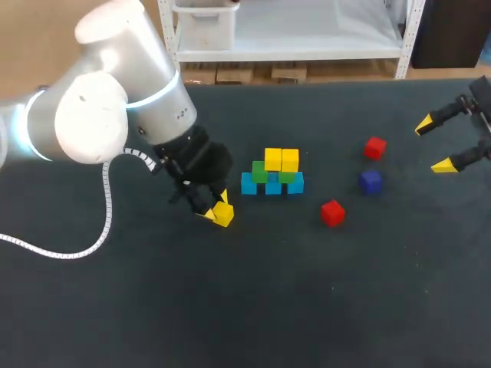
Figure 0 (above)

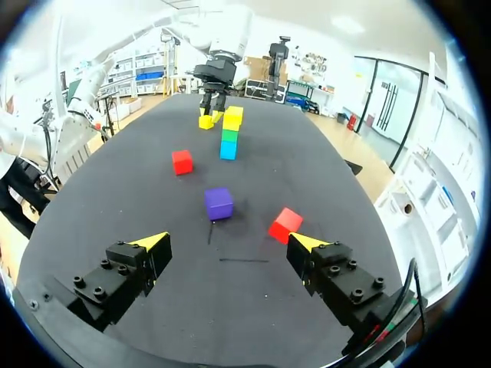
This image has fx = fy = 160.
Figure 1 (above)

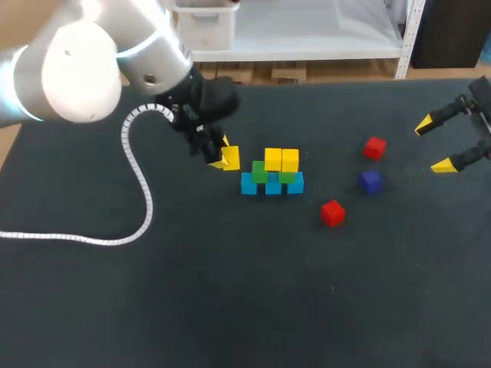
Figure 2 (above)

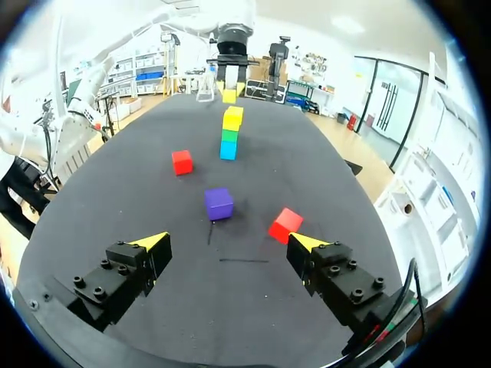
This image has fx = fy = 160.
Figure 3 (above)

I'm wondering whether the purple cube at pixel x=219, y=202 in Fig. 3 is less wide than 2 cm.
no
